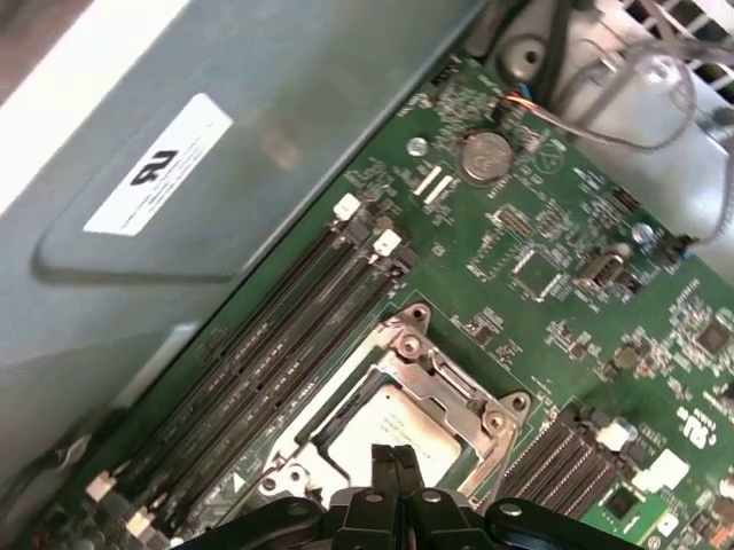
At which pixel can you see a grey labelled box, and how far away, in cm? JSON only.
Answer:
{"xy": [265, 195], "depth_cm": 14.0}

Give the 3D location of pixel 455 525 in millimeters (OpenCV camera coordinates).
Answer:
(19, 53, 97)

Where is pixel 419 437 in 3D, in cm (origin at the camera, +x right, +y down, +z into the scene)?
(2.1, 6.3, 18.0)

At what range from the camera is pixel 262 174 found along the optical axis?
12.4cm

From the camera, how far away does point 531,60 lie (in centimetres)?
20.4

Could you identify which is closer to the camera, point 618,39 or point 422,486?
point 422,486

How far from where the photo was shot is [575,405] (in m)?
0.189

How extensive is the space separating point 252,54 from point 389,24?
0.187ft

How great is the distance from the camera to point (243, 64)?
78mm

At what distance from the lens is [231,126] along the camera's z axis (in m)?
0.090

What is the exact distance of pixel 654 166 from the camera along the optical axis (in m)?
0.204

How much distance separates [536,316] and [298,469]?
0.115 m

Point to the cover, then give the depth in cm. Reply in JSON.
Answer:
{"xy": [442, 378], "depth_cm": 18.3}

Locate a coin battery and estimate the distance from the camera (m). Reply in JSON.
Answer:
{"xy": [485, 155], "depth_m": 0.183}

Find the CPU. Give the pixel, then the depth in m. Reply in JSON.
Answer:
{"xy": [385, 431], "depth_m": 0.180}

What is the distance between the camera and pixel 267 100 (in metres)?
0.095

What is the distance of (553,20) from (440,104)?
69 millimetres

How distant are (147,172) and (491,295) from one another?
0.145 meters

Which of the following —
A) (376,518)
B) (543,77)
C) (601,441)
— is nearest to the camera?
(376,518)

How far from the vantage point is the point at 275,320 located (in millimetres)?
187

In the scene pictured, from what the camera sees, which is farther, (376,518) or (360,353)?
(360,353)
